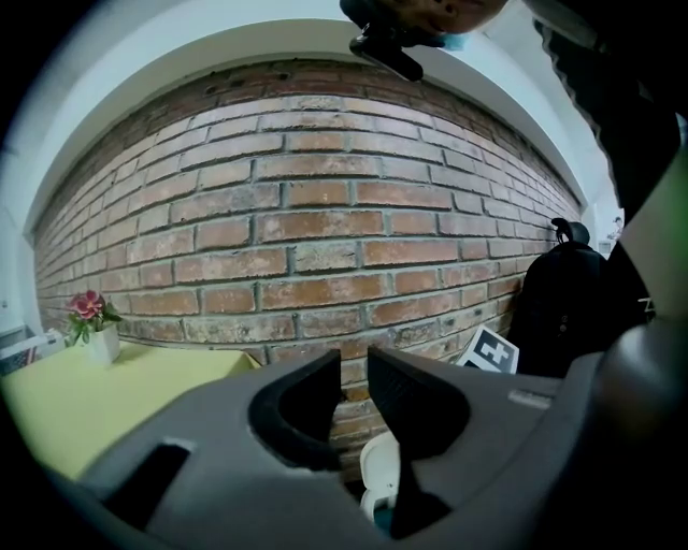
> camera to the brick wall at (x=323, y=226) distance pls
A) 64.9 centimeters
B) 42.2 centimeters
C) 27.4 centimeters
C) 27.4 centimeters
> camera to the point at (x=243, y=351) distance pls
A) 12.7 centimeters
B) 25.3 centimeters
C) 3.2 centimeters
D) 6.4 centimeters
B) 25.3 centimeters
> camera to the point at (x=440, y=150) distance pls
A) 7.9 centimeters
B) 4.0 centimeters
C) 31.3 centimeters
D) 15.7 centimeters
C) 31.3 centimeters
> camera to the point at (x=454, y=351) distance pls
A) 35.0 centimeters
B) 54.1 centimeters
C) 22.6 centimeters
A) 35.0 centimeters
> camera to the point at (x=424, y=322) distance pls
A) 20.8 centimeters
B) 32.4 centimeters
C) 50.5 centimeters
B) 32.4 centimeters
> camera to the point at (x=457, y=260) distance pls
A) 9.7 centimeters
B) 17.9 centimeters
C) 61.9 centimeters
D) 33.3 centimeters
D) 33.3 centimeters
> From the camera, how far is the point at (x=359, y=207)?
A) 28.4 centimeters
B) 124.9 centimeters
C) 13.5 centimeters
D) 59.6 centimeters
A) 28.4 centimeters
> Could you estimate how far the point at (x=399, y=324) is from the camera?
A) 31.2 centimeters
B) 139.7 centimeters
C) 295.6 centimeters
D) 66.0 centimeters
A) 31.2 centimeters
